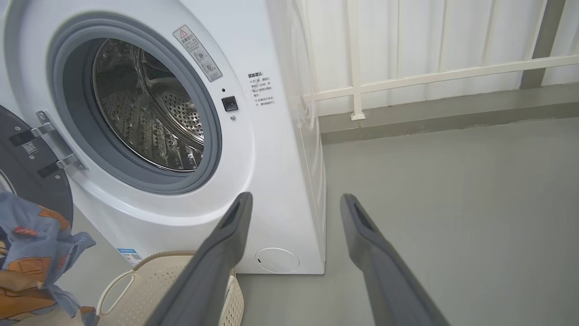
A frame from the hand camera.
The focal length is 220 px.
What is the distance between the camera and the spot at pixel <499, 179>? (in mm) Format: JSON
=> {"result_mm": 674}
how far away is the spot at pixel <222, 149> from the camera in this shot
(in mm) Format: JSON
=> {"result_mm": 397}
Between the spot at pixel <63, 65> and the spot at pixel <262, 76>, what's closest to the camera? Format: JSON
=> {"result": "spot at pixel <262, 76>"}
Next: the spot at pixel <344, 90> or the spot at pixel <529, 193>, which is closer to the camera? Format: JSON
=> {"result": "spot at pixel <529, 193>"}
